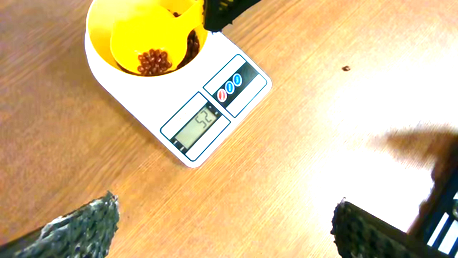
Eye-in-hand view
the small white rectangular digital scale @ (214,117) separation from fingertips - 195 millimetres
